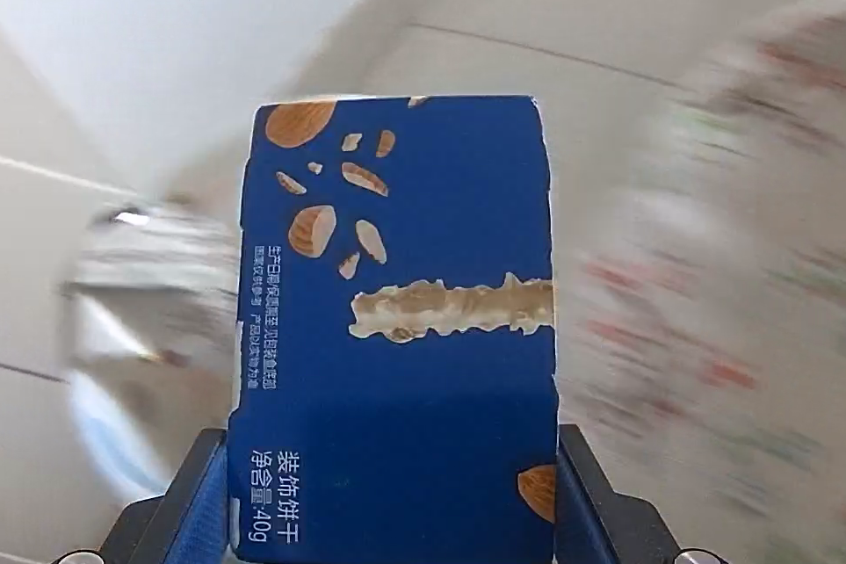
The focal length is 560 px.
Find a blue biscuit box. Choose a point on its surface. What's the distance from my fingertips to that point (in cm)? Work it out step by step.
Where the fingertips would meet: pixel (392, 411), depth ≈ 12.9 cm
Blue biscuit box: pixel (400, 333), depth ≈ 10.4 cm
Forward = object depth - fingertip depth = 10.4 - 12.9 = -2.5 cm
Right of the fingertips ≈ 0.1 cm
Down from the fingertips ≈ -2.2 cm
Straight-line distance = sqrt(forward^2 + right^2 + down^2) = sqrt((-2.5)^2 + 0.1^2 + (-2.2)^2) = 3.3 cm
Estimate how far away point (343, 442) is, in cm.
10.0
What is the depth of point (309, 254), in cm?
10.9
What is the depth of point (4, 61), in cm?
25.4
